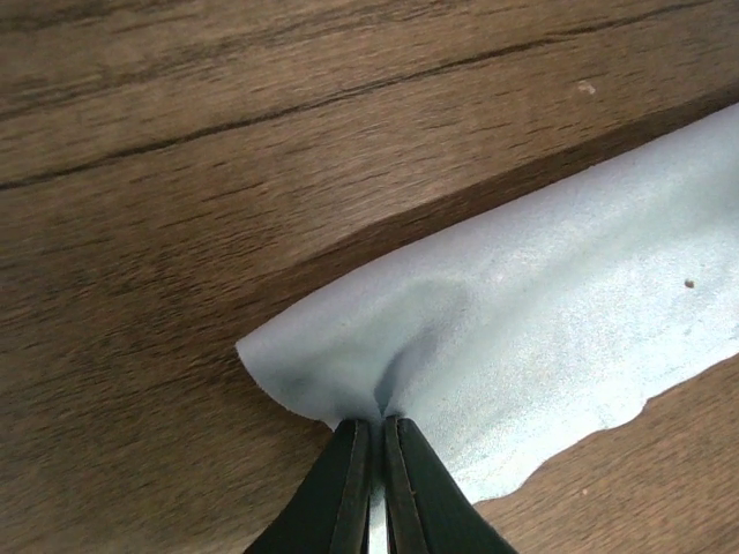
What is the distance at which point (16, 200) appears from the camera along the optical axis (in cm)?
6.9

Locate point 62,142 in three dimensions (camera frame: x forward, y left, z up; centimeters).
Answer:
(6.9, 4.8, 2.1)

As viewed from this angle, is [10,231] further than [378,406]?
No

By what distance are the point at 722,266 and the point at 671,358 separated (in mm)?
26

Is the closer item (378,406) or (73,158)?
(73,158)

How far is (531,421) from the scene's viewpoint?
10.7cm

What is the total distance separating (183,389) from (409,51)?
0.243ft

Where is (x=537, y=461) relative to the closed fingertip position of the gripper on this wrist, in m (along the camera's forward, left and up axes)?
(0.017, -0.040, -0.010)

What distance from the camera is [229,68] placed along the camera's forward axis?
7.3 centimetres

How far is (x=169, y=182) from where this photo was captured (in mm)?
74

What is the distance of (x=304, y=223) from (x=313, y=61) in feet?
0.090

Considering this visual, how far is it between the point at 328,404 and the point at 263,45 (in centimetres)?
6.5

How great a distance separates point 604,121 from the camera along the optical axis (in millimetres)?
96

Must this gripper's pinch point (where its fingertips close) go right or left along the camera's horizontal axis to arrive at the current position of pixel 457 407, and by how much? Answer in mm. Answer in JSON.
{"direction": "right", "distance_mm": 18}

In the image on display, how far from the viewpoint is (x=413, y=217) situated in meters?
0.089

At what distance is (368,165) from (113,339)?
55 mm

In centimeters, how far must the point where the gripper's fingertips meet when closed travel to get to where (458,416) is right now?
1.9

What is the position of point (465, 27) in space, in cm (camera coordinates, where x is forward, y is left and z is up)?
(8.2, -1.7, 4.7)

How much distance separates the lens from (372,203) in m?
0.085

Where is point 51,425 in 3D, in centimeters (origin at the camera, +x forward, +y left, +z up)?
(7.8, 5.6, -2.5)

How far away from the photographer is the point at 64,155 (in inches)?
2.72

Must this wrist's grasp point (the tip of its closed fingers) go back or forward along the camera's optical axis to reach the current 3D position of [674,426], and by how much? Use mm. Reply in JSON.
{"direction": "forward", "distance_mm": 32}

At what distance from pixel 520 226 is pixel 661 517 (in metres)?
0.110

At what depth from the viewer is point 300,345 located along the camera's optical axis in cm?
8.2
